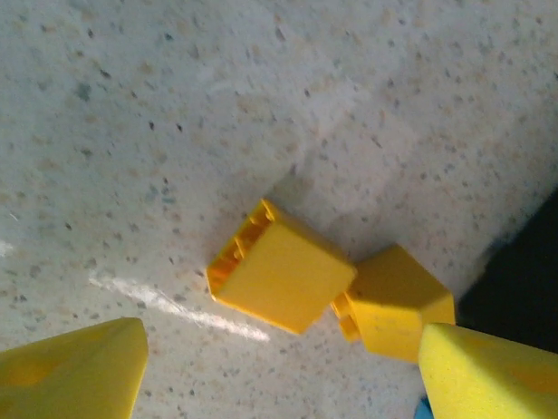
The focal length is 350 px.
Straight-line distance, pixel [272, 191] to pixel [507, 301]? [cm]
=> It's about 11.5 cm.
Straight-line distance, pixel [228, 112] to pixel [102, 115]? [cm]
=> It's about 3.2 cm.
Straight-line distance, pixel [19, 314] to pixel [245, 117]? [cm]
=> It's about 9.0 cm.
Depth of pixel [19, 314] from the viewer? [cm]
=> I'd say 10.5 cm.
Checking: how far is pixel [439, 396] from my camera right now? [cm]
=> Around 8.2 cm.
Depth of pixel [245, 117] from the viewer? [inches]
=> 3.9 in, roughly.
